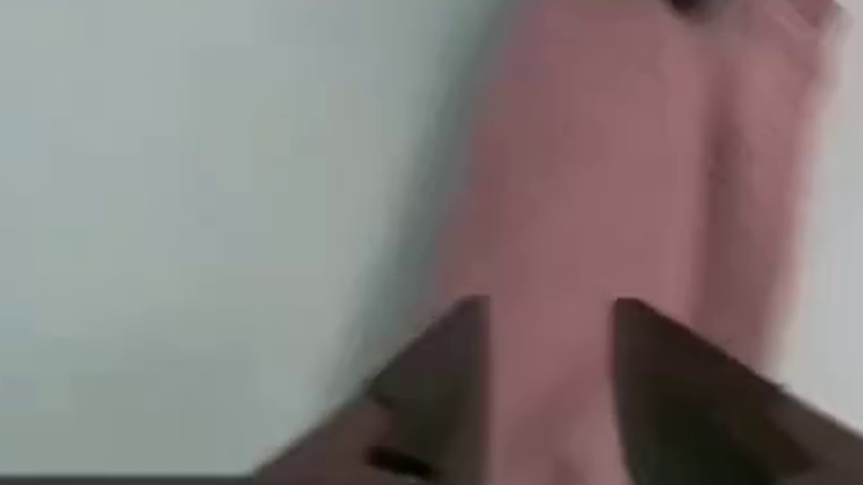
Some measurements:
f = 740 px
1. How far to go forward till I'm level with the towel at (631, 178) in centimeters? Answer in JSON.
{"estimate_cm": 14.2}
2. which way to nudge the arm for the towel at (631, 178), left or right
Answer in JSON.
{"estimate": "right"}
